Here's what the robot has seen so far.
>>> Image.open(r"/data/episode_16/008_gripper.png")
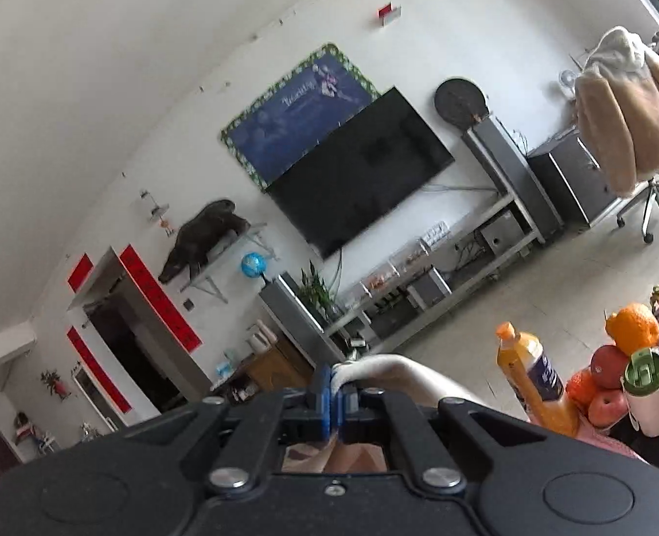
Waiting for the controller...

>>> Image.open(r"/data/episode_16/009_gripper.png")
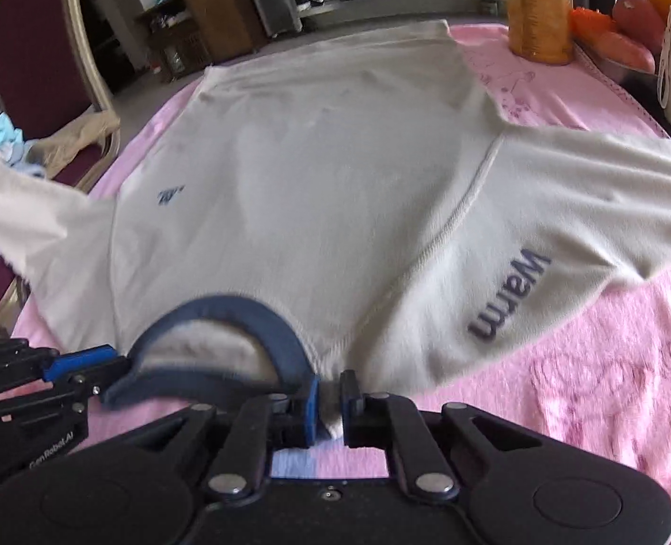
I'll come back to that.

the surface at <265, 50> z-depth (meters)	1.90
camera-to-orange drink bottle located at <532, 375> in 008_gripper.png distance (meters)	0.52
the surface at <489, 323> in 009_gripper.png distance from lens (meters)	0.17
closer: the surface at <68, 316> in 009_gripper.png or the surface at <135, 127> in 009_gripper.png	surface at <68, 316> in 009_gripper.png
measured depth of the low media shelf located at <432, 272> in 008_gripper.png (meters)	2.33
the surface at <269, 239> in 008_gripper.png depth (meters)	2.70
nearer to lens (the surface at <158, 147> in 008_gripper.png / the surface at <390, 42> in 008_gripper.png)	surface at <390, 42> in 008_gripper.png
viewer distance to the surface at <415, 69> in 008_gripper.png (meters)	2.30
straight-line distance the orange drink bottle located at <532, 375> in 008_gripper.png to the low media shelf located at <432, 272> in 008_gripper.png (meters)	1.85
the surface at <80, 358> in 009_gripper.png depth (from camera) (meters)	0.17
